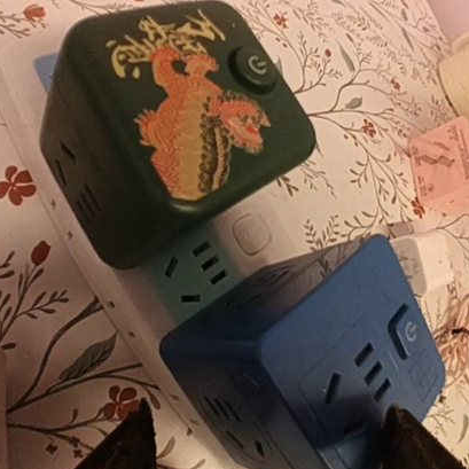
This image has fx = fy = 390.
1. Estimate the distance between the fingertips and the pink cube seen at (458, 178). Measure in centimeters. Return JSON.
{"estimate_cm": 24.7}
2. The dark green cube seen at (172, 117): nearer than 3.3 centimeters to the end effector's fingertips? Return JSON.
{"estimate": false}
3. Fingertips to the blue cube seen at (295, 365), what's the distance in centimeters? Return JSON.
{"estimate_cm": 2.6}
